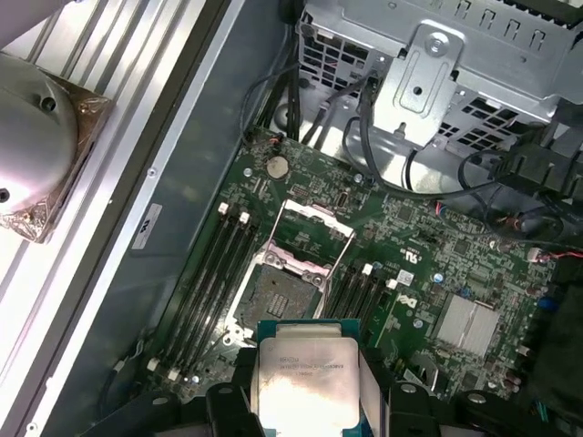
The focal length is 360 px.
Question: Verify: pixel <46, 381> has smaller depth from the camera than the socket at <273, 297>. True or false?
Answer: true

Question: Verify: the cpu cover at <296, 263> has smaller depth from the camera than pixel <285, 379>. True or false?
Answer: false

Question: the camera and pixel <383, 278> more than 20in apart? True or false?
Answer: false

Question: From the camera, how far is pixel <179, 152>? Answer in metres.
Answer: 0.198m

